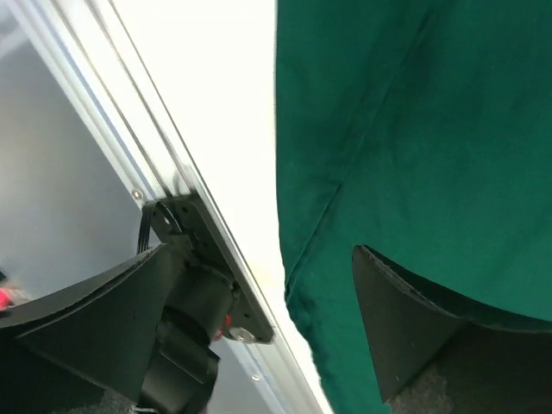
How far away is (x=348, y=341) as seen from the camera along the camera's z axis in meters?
0.334

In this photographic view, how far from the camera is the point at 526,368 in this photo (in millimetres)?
50

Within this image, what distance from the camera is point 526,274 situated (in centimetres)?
22.4

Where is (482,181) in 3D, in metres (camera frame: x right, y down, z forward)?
(0.124, -0.017, 0.199)

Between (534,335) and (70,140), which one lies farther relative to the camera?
(70,140)

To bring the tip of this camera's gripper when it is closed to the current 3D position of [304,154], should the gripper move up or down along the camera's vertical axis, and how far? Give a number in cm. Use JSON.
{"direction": "up", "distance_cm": 5.4}

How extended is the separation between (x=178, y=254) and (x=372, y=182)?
21.3 cm

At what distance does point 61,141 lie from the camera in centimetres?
31.6

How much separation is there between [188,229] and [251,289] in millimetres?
89

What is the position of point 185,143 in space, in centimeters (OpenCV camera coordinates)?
(-6.9, -5.2, 26.4)

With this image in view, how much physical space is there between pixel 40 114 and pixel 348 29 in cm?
28.1

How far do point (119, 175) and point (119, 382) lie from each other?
25.1cm

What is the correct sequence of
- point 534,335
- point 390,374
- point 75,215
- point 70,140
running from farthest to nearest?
point 75,215
point 70,140
point 390,374
point 534,335

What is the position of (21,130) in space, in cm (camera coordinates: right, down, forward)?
(-24.4, -7.8, 32.4)

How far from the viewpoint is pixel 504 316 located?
7.1 centimetres

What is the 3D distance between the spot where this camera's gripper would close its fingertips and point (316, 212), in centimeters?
10.5

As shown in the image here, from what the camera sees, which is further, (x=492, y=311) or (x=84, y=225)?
(x=84, y=225)

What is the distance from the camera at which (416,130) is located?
0.196m

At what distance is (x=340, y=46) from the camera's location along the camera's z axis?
0.592 ft

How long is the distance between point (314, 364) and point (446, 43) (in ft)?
1.086

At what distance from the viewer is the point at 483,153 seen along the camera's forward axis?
0.190 meters

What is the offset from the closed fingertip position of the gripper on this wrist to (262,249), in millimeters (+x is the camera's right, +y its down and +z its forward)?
(-5, 18, 155)

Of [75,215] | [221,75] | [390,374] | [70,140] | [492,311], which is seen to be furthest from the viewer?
[75,215]

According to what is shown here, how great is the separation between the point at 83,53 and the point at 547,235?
33.8cm

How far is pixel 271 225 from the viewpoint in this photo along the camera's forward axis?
11.14 inches

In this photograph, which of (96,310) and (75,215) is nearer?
(96,310)

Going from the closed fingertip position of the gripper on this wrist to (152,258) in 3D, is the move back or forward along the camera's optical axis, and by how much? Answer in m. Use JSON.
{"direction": "back", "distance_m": 0.026}
